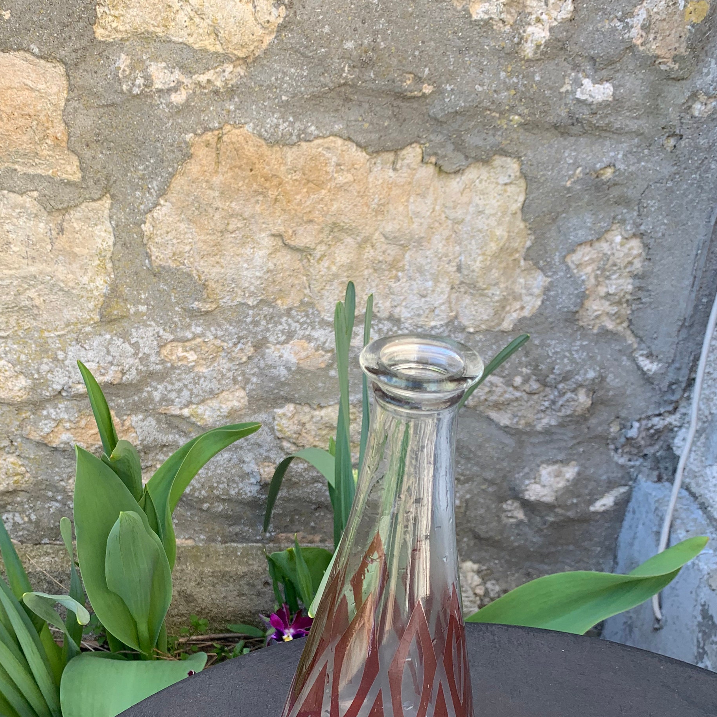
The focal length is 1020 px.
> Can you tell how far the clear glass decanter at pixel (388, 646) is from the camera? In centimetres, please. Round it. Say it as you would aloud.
forty-six centimetres
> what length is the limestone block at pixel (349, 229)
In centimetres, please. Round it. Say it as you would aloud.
thirty-one centimetres
